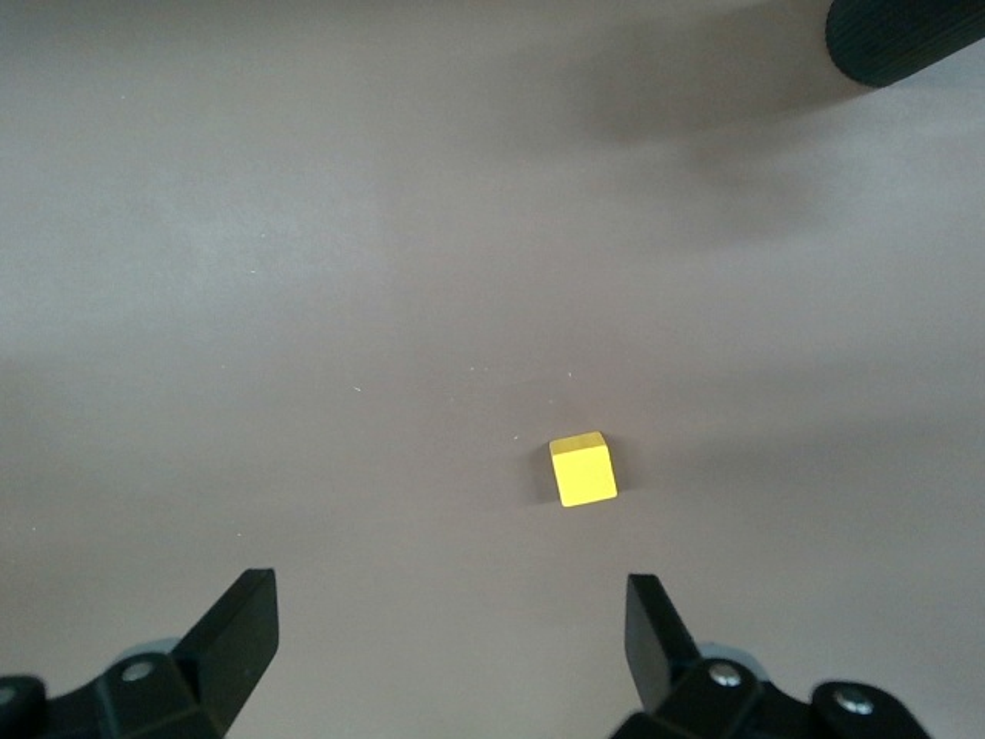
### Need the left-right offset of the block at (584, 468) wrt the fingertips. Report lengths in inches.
right: 3.6

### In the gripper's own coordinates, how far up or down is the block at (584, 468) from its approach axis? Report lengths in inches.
down: 2.6

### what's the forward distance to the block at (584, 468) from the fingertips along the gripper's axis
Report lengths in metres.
0.349

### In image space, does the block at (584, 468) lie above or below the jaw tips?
above

